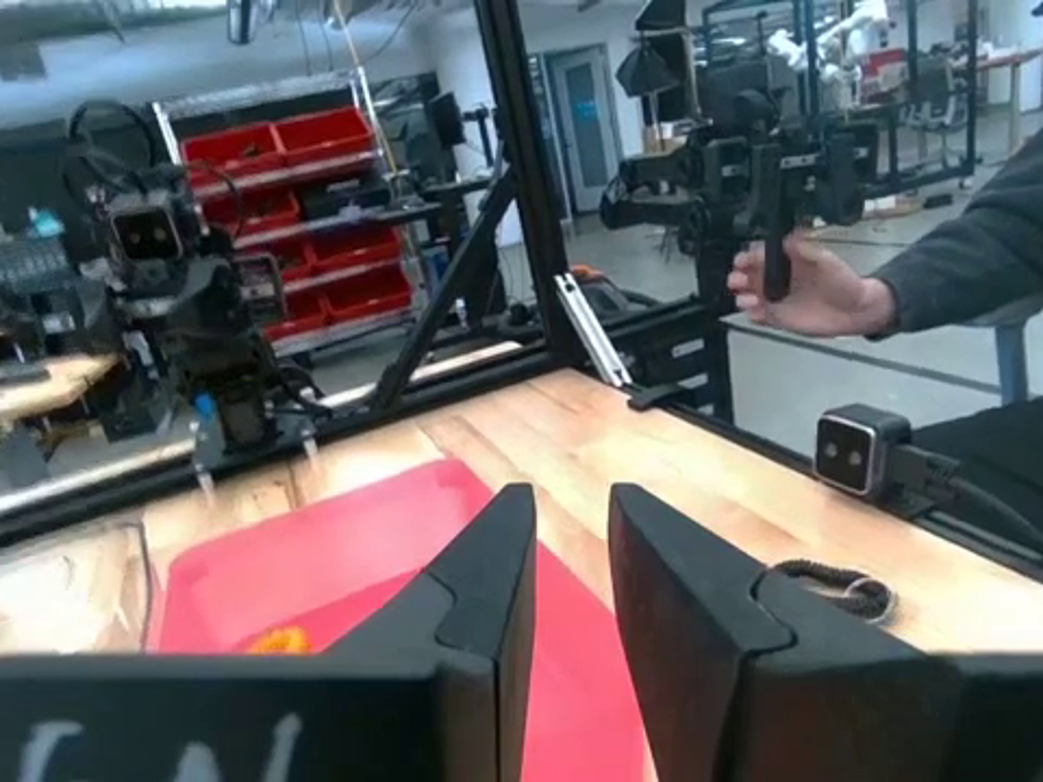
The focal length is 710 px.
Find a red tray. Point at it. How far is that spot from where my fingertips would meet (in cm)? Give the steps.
Where the fingertips would meet: at (575, 520), depth ~ 11.0 cm
Red tray: at (342, 133), depth ~ 386.6 cm
Forward = object depth - fingertip depth = 386.6 - 11.0 = 375.6 cm
Right of the fingertips ~ -93.4 cm
Down from the fingertips ~ -147.5 cm
Total distance = sqrt(forward**2 + right**2 + down**2) = sqrt(375.6**2 + (-93.4)**2 + (-147.5)**2) = 414.2 cm
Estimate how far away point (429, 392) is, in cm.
81.8
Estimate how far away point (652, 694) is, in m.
0.085
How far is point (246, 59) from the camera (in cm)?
417.9
